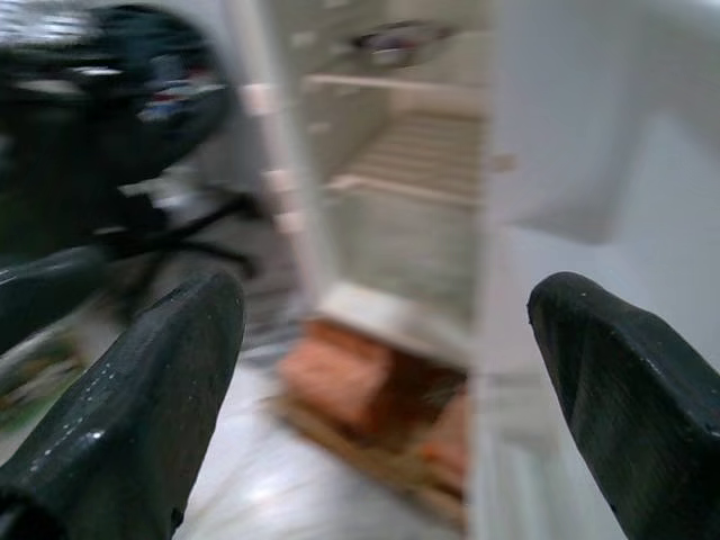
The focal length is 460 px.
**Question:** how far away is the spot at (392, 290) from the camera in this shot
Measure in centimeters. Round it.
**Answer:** approximately 83 cm

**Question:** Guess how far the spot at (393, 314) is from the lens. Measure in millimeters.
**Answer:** approximately 803 mm

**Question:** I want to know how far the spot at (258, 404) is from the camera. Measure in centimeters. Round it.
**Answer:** approximately 95 cm

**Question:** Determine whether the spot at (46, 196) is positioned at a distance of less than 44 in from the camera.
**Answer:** yes

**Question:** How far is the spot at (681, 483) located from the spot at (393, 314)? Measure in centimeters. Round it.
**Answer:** approximately 75 cm

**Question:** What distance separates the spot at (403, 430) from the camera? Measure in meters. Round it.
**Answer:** approximately 0.88 m

